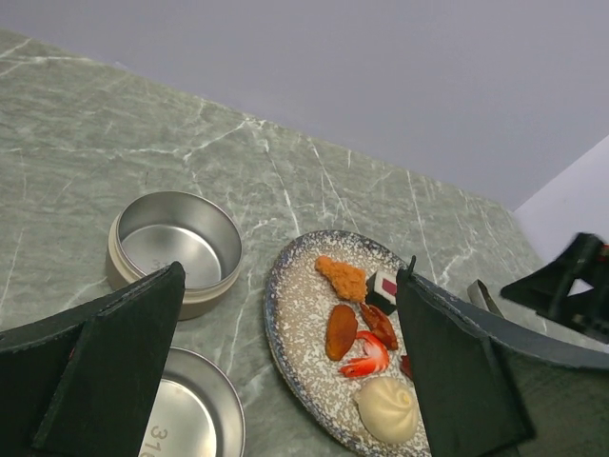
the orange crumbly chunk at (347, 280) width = 4 centimetres
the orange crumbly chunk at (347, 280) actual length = 6 centimetres
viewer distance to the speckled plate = 41 centimetres
